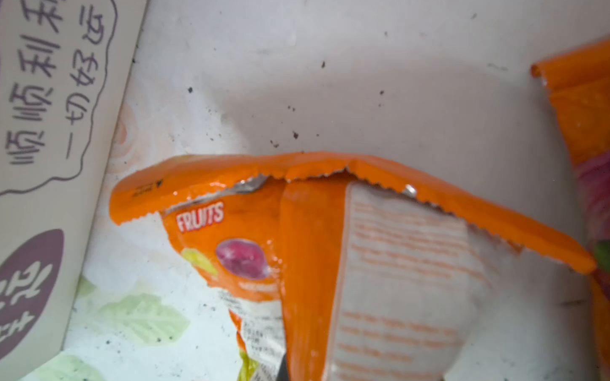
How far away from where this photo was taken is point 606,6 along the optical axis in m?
0.097

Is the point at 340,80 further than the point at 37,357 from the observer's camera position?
No

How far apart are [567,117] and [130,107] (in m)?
0.177

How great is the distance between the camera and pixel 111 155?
144 mm

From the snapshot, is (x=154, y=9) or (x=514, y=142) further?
(x=154, y=9)

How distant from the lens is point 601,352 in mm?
100

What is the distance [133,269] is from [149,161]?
0.055 m

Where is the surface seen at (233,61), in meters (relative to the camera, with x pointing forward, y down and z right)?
(0.126, -0.051, -0.031)

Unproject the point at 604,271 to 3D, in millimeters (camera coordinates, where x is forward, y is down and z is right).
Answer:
(95, 27, 106)

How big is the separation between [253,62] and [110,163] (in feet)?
0.281

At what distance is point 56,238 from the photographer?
0.131m

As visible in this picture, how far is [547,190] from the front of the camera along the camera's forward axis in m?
0.107

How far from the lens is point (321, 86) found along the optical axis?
12.0 centimetres

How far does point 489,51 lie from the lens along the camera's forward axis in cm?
10.6

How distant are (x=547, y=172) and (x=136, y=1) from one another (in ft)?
0.585

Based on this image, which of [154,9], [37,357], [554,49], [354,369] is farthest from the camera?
[37,357]

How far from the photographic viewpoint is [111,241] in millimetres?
152
